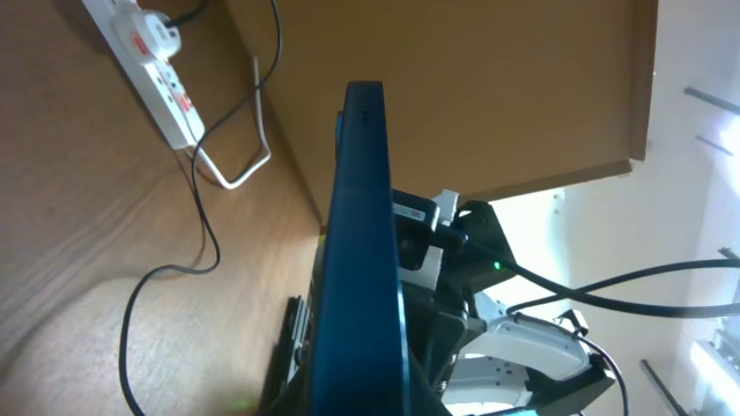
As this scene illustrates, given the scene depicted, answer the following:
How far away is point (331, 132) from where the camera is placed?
0.87 meters

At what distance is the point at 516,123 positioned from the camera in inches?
32.39

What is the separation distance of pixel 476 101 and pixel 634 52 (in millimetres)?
311

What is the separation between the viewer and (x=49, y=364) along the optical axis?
27.0 centimetres

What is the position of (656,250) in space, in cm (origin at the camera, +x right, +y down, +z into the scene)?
(227.1, 32.8, 295.5)

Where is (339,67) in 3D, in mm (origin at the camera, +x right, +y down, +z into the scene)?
(-65, -297, 787)

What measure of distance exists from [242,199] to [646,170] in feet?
9.76

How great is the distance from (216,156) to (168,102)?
0.434 feet

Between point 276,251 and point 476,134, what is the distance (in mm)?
502

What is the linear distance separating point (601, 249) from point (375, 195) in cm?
347.1

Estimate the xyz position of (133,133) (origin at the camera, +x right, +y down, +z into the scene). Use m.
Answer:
(-0.259, -0.083, 0.407)

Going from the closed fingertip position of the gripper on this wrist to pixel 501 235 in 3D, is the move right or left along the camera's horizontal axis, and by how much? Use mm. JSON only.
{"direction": "right", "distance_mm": 108}

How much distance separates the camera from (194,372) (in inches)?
16.05

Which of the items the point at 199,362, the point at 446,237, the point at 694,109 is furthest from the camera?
the point at 694,109

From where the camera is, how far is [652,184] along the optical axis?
2.68 meters

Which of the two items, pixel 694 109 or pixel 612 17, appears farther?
pixel 694 109

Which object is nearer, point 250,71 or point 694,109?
point 250,71

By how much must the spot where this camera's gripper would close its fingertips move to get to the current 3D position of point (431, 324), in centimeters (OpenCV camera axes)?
(3.9, 3.7, 13.6)

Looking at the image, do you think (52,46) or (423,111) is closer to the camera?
(52,46)

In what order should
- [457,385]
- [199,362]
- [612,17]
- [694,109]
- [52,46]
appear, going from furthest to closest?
[694,109] → [612,17] → [457,385] → [199,362] → [52,46]

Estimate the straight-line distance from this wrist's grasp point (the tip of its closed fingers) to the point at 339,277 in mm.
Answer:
25

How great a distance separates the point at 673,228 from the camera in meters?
2.83

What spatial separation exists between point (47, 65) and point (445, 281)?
39.4 cm

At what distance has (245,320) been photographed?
0.53 m

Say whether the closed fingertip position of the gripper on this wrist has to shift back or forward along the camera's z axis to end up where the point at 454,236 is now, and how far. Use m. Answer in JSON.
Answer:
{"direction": "forward", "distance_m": 0.137}

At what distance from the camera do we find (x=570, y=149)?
85.2 cm

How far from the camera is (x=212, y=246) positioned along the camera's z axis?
19.59 inches
